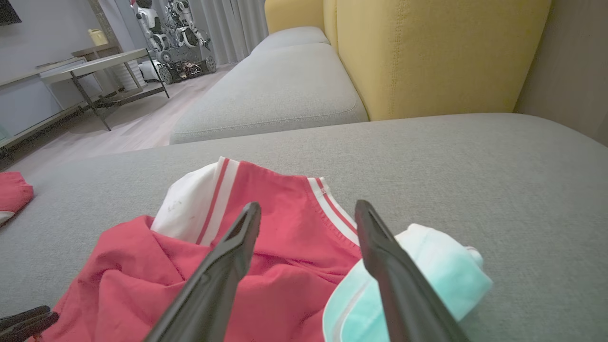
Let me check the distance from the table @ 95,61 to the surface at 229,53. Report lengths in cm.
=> 197.5 cm
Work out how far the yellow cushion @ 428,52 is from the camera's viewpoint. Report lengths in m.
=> 0.441 m
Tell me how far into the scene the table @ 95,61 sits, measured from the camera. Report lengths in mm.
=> 1753 mm
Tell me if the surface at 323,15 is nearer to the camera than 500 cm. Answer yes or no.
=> yes
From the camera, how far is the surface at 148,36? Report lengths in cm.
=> 292.7 cm
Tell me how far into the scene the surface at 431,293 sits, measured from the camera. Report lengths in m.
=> 0.064 m
